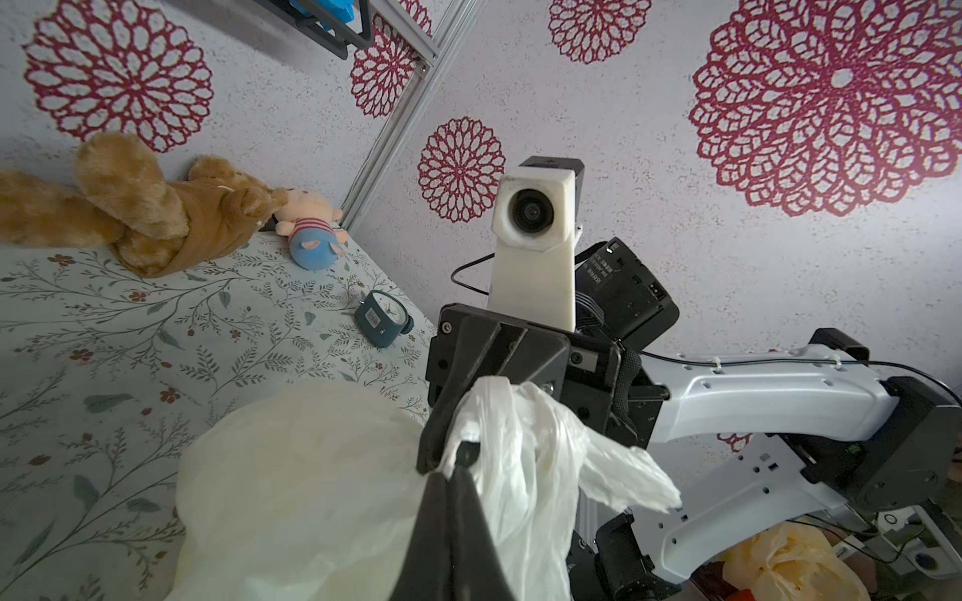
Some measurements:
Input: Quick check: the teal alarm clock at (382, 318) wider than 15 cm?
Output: nope
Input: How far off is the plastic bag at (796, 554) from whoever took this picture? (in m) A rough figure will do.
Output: 0.60 m
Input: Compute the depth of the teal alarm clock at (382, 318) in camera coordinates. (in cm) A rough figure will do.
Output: 58 cm
